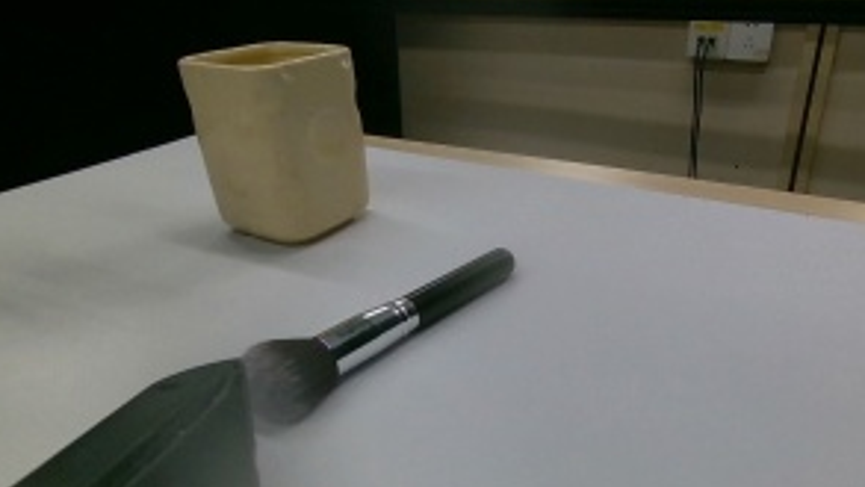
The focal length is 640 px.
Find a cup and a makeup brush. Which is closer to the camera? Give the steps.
Cup: pixel (273, 95), depth ≈ 35.6 cm
Makeup brush: pixel (293, 367), depth ≈ 25.4 cm
Depths: 25.4 < 35.6
Closer to the camera: makeup brush
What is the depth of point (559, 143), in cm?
162.1
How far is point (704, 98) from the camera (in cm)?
142.2
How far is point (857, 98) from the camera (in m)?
1.305
